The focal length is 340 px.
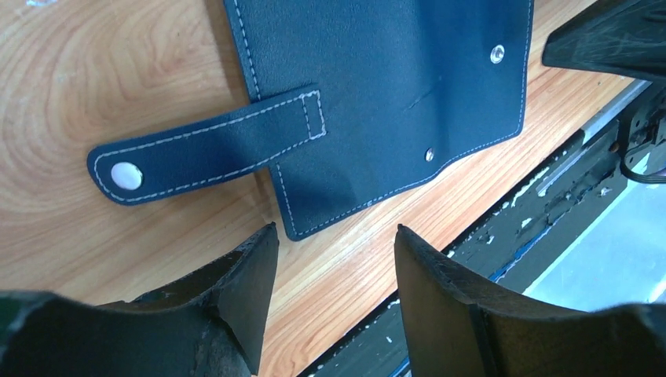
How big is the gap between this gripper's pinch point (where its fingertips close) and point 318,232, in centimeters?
2.0

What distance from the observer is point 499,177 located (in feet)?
0.75

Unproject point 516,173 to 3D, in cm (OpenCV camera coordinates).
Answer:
(12.6, -1.3, 23.9)

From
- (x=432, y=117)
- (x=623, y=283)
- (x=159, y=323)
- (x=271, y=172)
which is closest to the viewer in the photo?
(x=159, y=323)

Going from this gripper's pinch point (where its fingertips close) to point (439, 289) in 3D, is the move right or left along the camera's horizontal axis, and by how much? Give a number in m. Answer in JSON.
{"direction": "right", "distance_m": 0.026}

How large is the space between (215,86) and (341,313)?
141 mm

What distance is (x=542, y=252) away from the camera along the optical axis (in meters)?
0.30

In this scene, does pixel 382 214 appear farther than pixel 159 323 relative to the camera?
Yes

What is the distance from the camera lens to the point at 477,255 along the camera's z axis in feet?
0.83

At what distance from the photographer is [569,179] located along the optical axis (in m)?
0.29

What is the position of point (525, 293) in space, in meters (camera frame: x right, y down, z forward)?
(0.175, 0.096, 0.318)

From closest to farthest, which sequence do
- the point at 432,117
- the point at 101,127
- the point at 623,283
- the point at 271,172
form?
1. the point at 101,127
2. the point at 271,172
3. the point at 432,117
4. the point at 623,283

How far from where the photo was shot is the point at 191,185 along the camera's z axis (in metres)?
0.11

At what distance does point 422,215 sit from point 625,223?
0.35 m

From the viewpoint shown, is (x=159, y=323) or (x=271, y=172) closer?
(x=159, y=323)

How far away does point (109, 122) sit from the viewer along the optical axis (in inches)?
4.20

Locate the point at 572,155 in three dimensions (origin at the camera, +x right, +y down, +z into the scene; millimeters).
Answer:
(191, -30, 275)

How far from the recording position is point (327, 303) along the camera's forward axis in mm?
189

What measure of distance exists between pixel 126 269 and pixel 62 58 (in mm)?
74

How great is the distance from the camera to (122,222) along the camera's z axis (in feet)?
0.39

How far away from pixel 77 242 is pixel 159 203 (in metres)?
0.03

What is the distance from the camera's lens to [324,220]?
0.15 meters

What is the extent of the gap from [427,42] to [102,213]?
14.3 centimetres

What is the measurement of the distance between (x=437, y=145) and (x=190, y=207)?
11.7 centimetres

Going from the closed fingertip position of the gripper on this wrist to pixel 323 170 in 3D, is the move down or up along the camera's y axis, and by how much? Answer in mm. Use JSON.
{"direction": "up", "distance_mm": 26}

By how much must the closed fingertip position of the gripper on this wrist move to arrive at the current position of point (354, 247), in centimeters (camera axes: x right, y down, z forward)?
(1.0, 1.2, 3.4)

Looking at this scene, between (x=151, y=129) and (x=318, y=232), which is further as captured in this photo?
(x=318, y=232)
